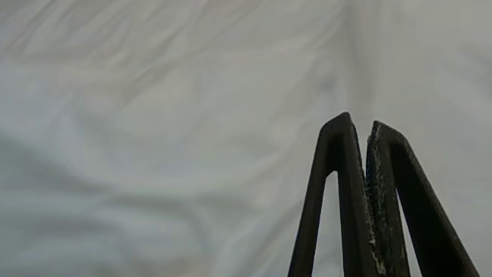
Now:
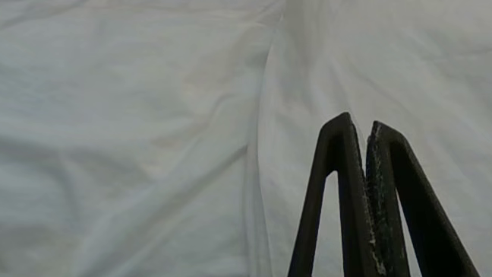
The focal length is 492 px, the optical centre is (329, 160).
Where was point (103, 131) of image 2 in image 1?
[215, 176]
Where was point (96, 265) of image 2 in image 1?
out of view
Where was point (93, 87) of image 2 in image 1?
[200, 140]
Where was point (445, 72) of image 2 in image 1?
[490, 92]
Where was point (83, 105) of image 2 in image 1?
[196, 157]
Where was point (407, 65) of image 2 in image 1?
[456, 89]
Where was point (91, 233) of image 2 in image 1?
[221, 258]
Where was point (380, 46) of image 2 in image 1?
[430, 74]
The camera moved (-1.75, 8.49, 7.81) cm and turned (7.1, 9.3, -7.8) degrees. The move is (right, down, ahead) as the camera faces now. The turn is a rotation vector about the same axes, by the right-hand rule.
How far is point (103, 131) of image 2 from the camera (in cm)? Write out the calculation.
Match in image 1: (215, 176)
Lens distortion: small
Without the rotation = (215, 176) rotated by (-7.1, -9.3, 7.8) degrees = (120, 218)
Shift in y = 218 - 131 = 87 px
Pixels from centre = 218 - 160 = 58 px
Depth = (focal length * move down - pixels from centre * move ahead) / shift = (492 * 8.49 - 58 * 7.81) / 87 = (4177.08 - 452.98) / 87 = 3724.1 / 87 = 42.8 cm
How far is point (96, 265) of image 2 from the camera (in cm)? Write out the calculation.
Match in image 1: out of view, so can't triangulate
Depth ~ 39.6 cm
